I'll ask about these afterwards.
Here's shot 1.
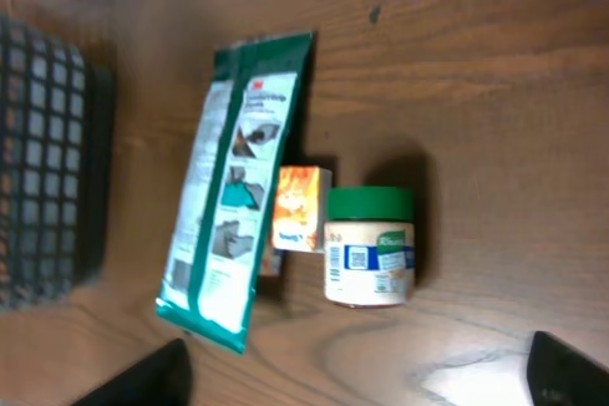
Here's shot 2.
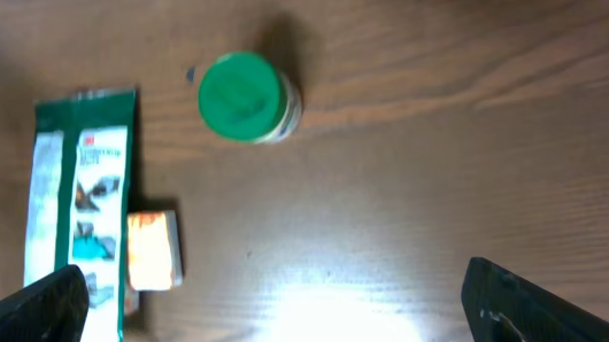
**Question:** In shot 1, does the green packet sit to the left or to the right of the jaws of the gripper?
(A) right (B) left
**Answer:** (B) left

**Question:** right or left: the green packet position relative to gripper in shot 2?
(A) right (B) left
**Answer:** (B) left

